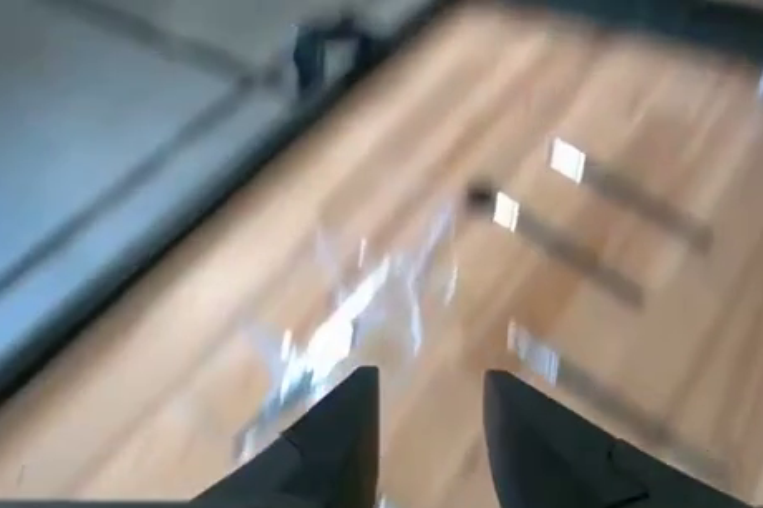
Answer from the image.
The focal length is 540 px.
How much reach is still needed along the approach axis to get level with the holder at pixel 354,316? Use centimeters. Roughly is fine. Return JSON.
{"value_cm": 25}
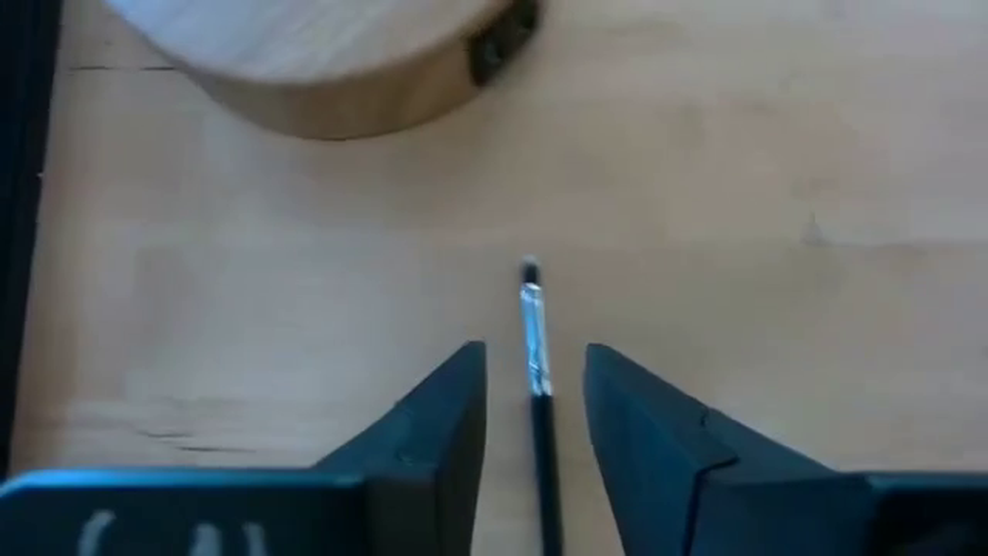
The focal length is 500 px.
How much reach is still needed along the approach axis to get level with the silver-ferruled brush at pixel 536,331? Use centimeters. Roughly is fine. Return JSON.
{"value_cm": 3}
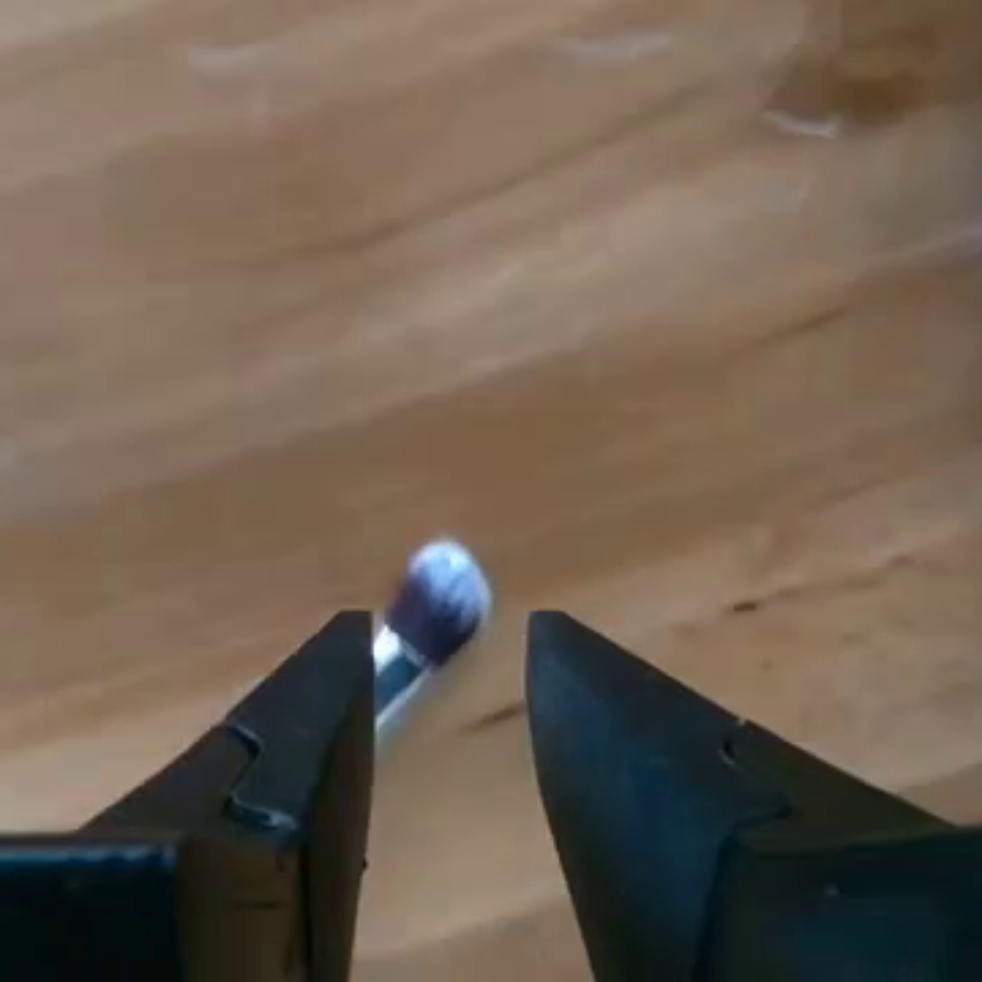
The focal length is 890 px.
How much reach is still needed along the approach axis to get level with the brush at pixel 426,606? Use centimeters. Roughly is fine. Return JSON.
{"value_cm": 2}
